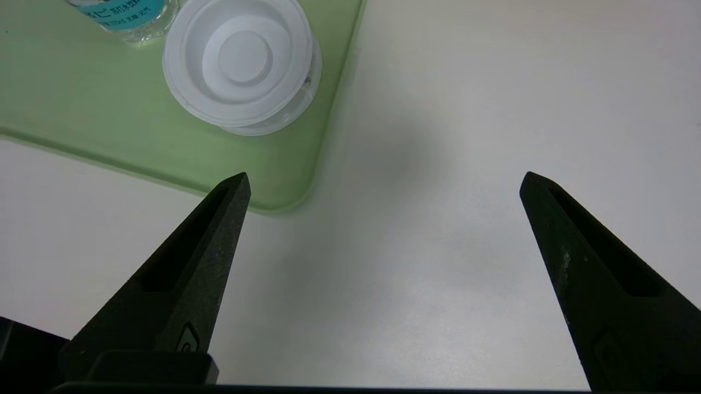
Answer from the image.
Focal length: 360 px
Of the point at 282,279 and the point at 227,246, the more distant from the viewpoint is the point at 282,279.
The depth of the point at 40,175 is 0.29 m.
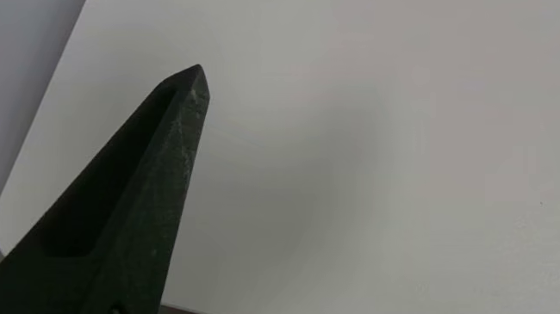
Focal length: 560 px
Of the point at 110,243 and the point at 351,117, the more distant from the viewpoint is the point at 351,117.
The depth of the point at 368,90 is 0.28 m.
